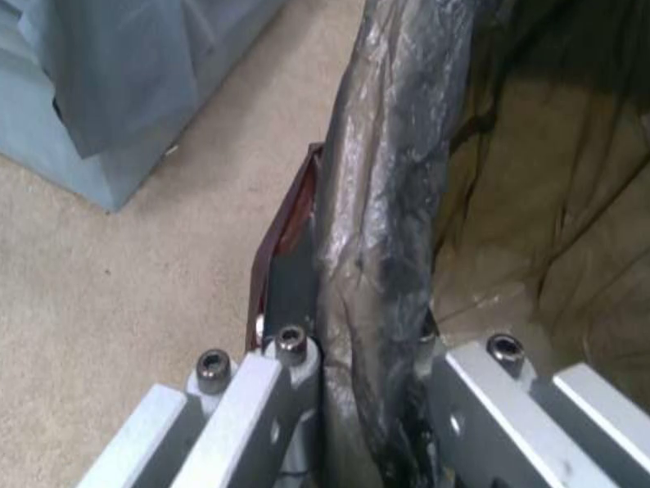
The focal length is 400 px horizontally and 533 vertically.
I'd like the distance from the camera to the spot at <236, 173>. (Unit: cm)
Estimated at 58.3 cm.

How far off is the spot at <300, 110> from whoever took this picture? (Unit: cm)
It's about 67.4 cm away.

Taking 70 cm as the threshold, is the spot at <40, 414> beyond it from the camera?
no

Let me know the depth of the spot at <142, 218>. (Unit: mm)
Approximately 520 mm.

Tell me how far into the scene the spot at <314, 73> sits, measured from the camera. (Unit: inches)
28.9 in or so.

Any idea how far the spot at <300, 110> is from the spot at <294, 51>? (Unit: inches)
Around 5.6 in, point to point.

